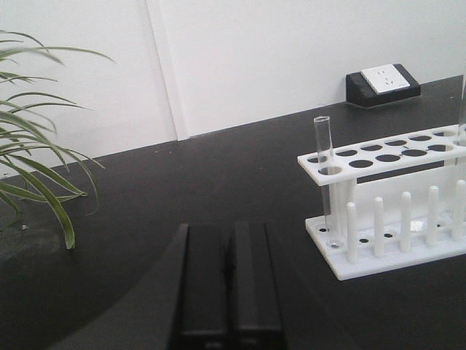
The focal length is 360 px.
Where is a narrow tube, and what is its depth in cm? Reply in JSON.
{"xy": [324, 140], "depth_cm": 35.6}
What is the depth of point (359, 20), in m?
0.869
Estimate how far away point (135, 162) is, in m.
0.759
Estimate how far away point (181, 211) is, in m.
0.529
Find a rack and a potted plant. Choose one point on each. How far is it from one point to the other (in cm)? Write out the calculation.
Rack: pixel (393, 211), depth ≈ 39.1 cm
Potted plant: pixel (36, 168), depth ≈ 53.4 cm
Difference in the image plane ≈ 46.3 cm
Depth difference = 53.4 - 39.1 = 14.3 cm
Total distance = √(difference in the image plane² + depth difference²) = √(46.3² + 14.3²) = 48.5 cm
